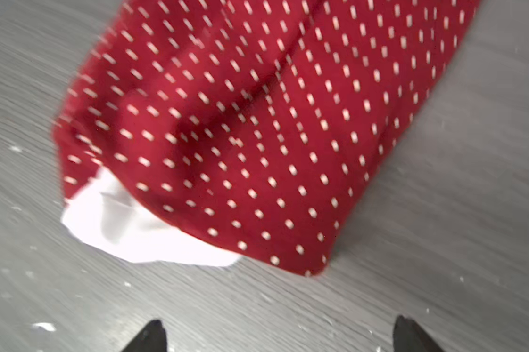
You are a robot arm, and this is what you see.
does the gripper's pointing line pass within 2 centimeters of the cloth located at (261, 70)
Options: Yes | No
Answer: No
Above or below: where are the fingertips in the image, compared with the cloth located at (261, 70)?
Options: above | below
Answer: below
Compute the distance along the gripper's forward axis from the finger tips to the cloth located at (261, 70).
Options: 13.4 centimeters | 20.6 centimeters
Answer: 13.4 centimeters
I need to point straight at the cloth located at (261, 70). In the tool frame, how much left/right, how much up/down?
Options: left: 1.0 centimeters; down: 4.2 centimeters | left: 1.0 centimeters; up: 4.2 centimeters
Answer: left: 1.0 centimeters; up: 4.2 centimeters
